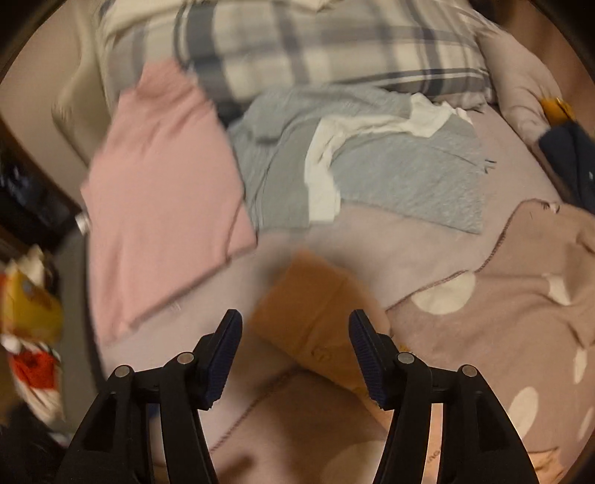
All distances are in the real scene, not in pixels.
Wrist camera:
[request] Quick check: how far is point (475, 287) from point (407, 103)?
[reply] 23.9 centimetres
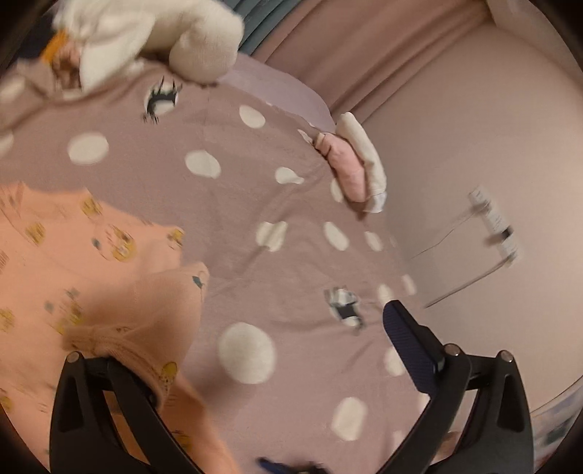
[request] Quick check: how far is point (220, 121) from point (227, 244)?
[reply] 25.0 centimetres
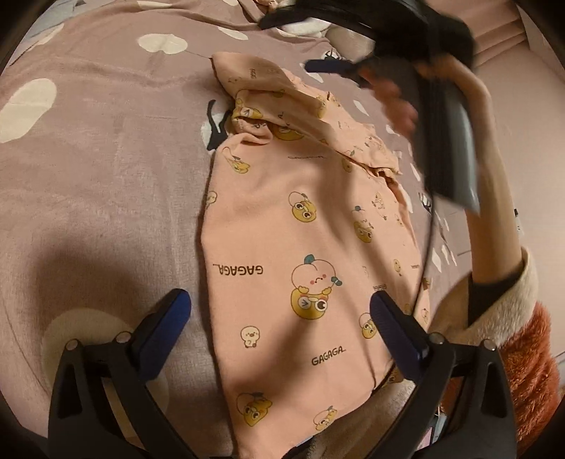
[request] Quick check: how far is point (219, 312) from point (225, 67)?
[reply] 22.5 centimetres
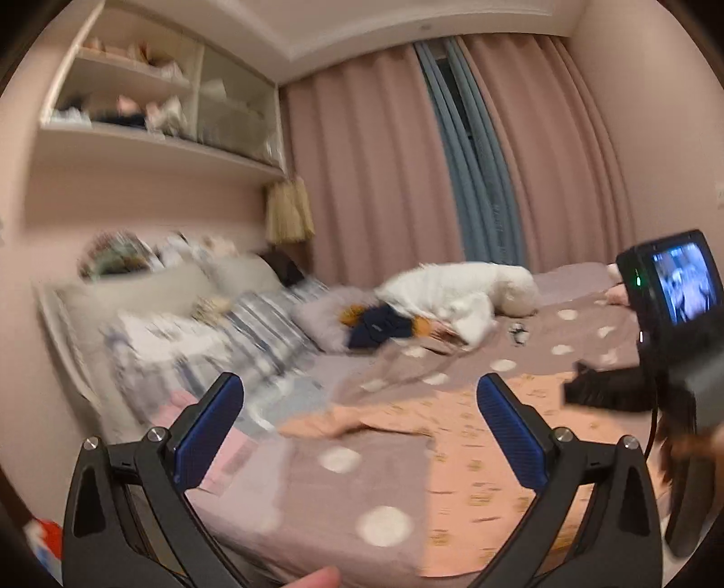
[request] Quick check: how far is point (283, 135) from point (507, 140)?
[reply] 143.8 centimetres
